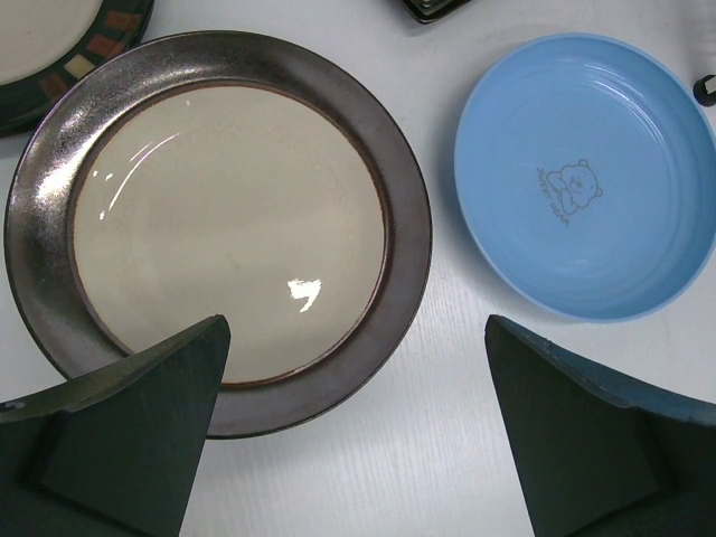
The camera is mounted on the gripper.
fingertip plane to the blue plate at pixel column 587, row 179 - 17.3 cm
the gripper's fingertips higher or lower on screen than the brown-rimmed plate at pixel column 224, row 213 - Lower
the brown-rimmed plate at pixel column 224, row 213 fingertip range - 14.4 cm
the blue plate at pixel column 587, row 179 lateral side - Right
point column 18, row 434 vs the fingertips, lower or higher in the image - Lower
